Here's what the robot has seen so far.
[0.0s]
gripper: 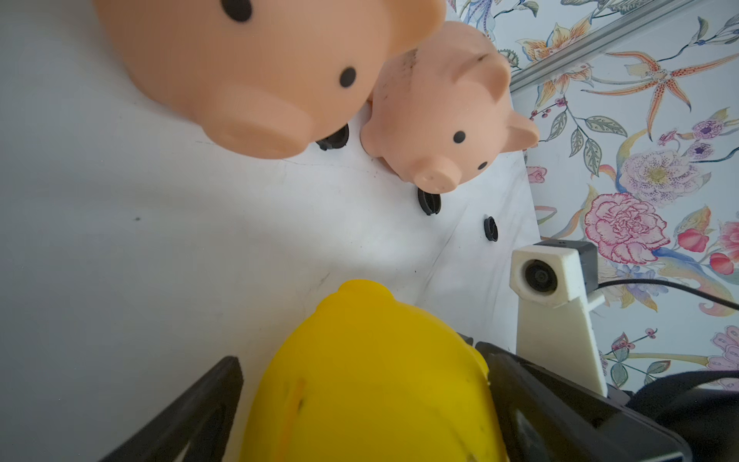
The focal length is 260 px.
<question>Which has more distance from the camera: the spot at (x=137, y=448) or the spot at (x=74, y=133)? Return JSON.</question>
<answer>{"estimate": "spot at (x=74, y=133)"}</answer>
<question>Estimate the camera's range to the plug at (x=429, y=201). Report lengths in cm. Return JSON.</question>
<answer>{"estimate_cm": 26.6}</answer>
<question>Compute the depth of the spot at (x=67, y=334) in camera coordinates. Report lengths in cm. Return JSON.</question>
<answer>{"estimate_cm": 8.6}</answer>
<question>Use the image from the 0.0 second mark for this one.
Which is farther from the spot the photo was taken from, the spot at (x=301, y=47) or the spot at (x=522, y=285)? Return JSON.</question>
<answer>{"estimate": "spot at (x=522, y=285)"}</answer>
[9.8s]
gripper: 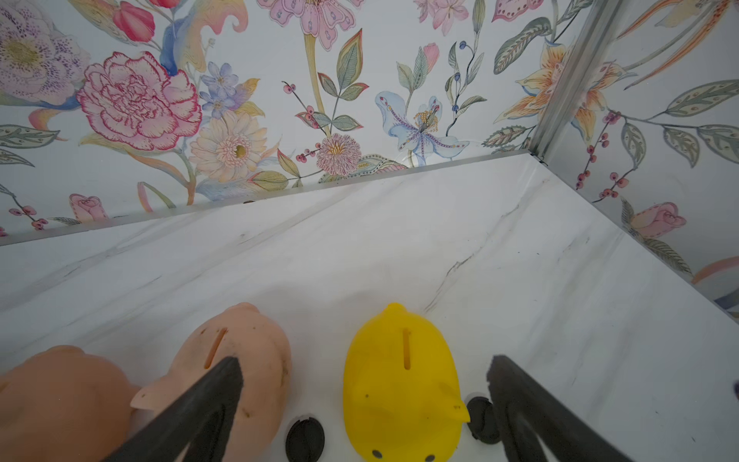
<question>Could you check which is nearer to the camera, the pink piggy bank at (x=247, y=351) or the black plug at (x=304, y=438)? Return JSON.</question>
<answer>{"estimate": "pink piggy bank"}</answer>
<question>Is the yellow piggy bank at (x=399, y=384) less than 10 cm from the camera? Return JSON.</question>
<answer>{"estimate": false}</answer>
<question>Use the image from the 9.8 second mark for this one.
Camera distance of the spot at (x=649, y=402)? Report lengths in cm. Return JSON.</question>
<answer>{"estimate_cm": 26.1}</answer>
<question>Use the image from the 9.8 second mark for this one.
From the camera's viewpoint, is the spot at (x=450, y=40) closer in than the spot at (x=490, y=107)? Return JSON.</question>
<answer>{"estimate": true}</answer>
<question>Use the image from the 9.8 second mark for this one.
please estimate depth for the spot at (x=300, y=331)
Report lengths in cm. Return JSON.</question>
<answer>{"estimate_cm": 31.3}</answer>
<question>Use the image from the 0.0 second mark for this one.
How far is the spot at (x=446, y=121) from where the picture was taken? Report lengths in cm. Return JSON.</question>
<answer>{"estimate_cm": 16.1}</answer>
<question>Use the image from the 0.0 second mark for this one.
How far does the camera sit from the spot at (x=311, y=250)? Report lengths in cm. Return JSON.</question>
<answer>{"estimate_cm": 16.0}</answer>
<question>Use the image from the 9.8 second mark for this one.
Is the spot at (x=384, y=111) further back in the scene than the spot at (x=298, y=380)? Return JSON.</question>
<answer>{"estimate": true}</answer>
